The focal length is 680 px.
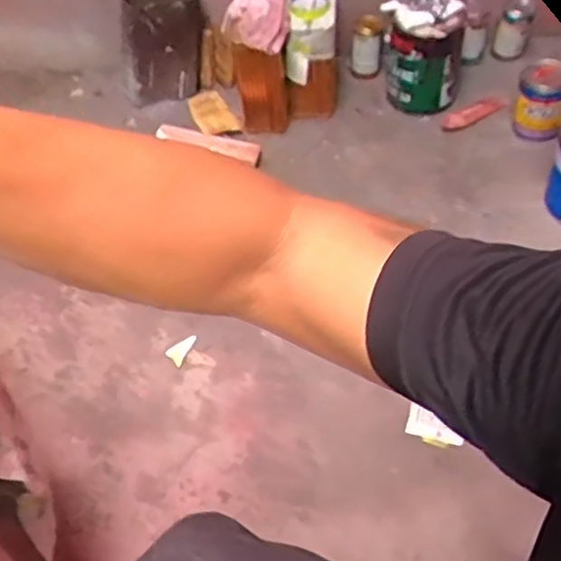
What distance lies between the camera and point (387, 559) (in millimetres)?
938

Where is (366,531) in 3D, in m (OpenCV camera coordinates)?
(0.121, 0.351, 0.959)

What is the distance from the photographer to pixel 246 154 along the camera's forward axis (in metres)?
1.460

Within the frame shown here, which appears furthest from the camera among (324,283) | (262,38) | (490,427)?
(262,38)

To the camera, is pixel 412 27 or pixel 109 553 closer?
pixel 109 553

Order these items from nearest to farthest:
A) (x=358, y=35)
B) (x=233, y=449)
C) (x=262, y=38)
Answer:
(x=233, y=449) → (x=262, y=38) → (x=358, y=35)

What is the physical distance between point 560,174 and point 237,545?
0.861 meters

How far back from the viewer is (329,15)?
1.400m

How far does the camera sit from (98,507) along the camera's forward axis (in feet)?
3.334

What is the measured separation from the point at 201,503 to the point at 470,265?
78.4 cm

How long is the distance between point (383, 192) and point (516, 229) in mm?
283

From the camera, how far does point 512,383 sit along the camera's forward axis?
0.290 meters

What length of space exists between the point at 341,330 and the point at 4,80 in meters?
1.636

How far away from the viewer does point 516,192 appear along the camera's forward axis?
4.697 ft

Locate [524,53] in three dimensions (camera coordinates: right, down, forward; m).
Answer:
(0.577, -0.536, 1.626)

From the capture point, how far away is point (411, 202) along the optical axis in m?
1.460

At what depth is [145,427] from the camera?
1.084 metres

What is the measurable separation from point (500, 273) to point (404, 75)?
1.289m

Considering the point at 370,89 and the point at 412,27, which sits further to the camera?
the point at 370,89

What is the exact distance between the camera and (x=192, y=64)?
1572mm

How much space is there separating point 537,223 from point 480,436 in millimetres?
1211

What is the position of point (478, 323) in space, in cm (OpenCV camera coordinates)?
(8.5, 1.9, 29.7)
